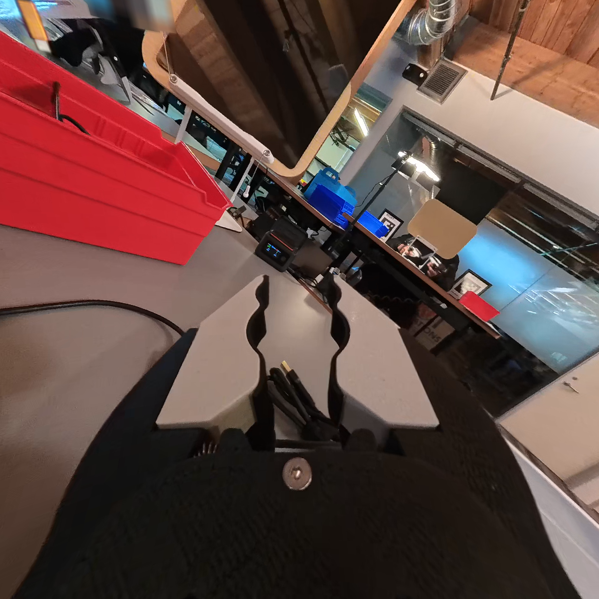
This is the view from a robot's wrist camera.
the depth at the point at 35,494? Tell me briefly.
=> In camera coordinates, the point at 35,494 has a depth of 11.2 centimetres.
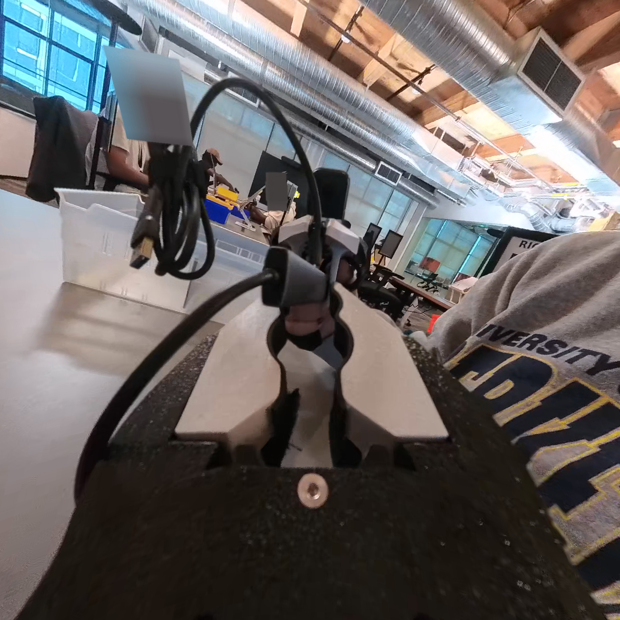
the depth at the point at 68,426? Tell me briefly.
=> In camera coordinates, the point at 68,426 has a depth of 16.2 centimetres.
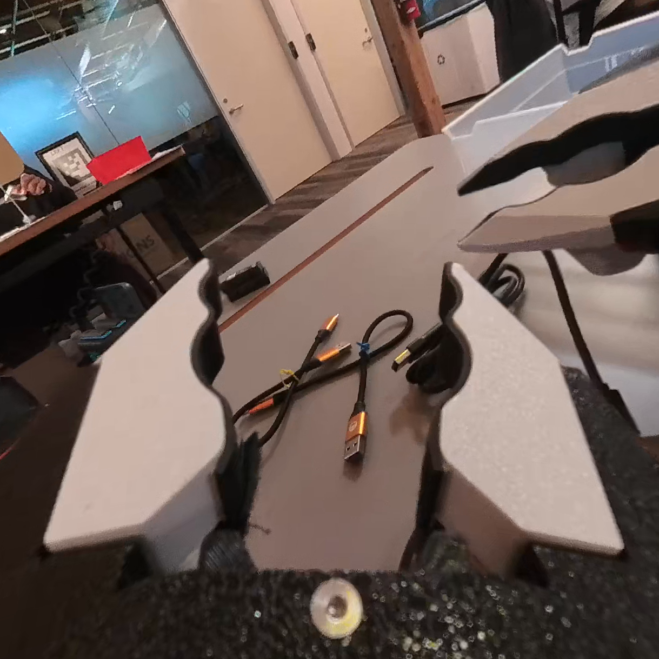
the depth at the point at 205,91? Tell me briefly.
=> In camera coordinates, the point at 205,91 has a depth of 376.5 centimetres.
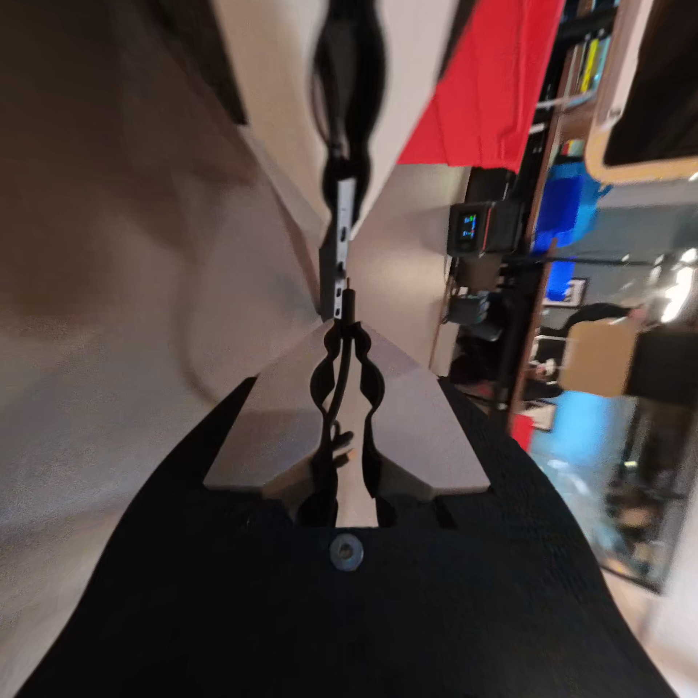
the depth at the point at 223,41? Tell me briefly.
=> In camera coordinates, the point at 223,41 has a depth of 6.4 centimetres.
